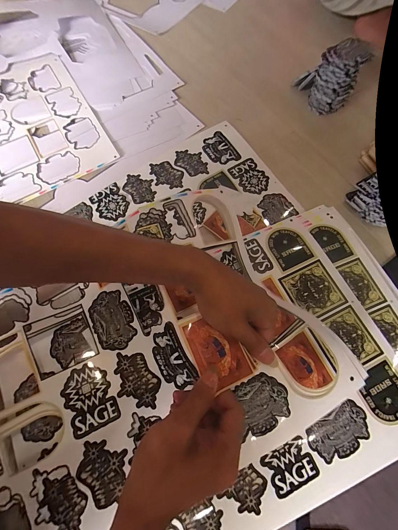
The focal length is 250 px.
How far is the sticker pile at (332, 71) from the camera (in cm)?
49.1
